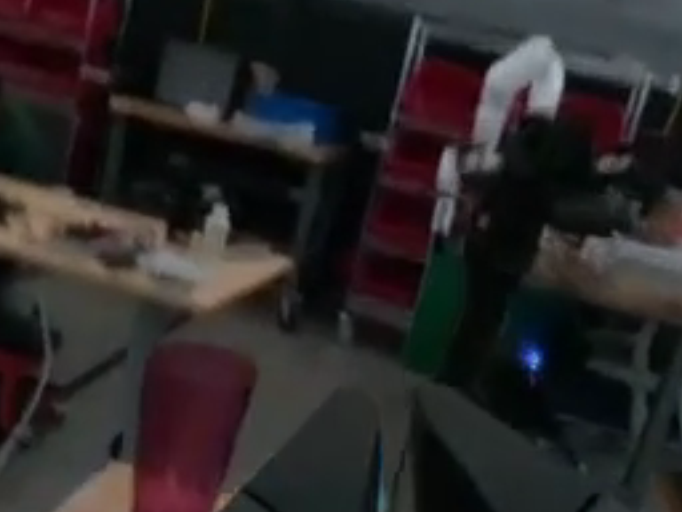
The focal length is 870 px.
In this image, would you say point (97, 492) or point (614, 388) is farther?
point (614, 388)

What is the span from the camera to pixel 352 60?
4834 mm

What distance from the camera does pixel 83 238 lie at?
2.409 m

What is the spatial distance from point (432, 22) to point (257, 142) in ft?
4.073

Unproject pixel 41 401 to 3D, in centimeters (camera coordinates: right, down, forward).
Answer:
(-110.6, 53.6, 314.2)

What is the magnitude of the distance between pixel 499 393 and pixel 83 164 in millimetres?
2986

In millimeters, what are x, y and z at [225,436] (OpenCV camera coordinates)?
(-90, 138, 659)

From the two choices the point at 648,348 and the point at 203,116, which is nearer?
the point at 648,348

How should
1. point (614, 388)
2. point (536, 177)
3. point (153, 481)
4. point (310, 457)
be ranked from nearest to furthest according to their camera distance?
point (310, 457) < point (153, 481) < point (536, 177) < point (614, 388)

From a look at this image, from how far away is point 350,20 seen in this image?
480.8 cm

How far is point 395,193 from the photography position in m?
4.660

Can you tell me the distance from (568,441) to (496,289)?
203.6cm

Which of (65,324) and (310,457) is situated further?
(65,324)

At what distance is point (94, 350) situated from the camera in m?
3.909

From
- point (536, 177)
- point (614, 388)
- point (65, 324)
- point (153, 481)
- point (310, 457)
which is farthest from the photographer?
point (65, 324)

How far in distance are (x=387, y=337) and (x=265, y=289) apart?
2343 millimetres

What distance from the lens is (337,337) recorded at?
4.767m

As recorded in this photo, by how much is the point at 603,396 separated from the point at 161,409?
8.015ft

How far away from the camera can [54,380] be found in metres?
3.458

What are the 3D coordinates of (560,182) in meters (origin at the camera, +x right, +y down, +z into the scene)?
(0.218, -0.072, 0.867)

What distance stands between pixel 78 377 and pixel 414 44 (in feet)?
8.213

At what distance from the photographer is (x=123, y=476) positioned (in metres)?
0.774

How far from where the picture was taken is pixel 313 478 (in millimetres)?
76
